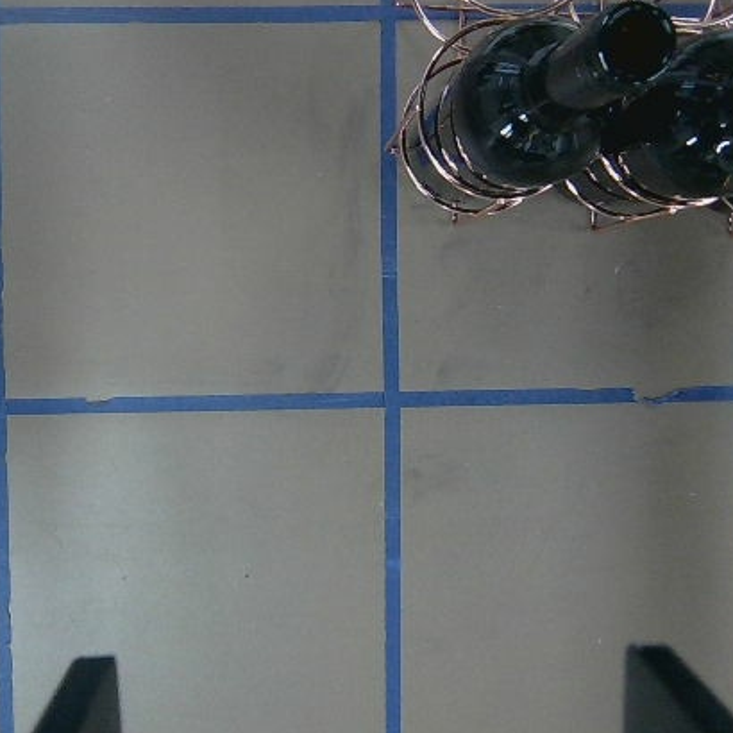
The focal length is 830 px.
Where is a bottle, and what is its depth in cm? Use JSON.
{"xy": [512, 126], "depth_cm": 33.9}
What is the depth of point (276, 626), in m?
0.522
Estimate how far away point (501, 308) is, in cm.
51.8
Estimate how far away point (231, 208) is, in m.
0.511
